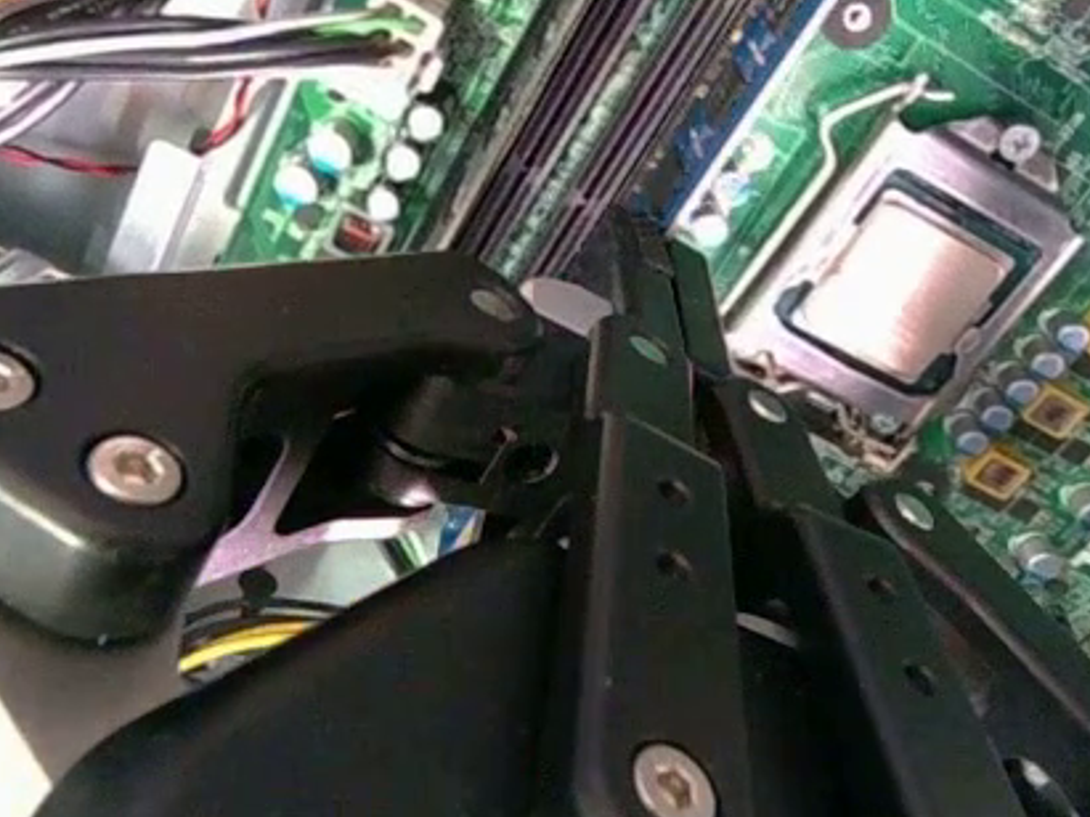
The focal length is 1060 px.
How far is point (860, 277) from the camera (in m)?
0.201
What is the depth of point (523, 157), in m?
0.191
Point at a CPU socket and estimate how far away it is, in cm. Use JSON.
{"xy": [929, 245], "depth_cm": 19.6}
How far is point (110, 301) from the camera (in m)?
0.088
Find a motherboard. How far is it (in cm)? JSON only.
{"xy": [990, 33], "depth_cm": 18.2}
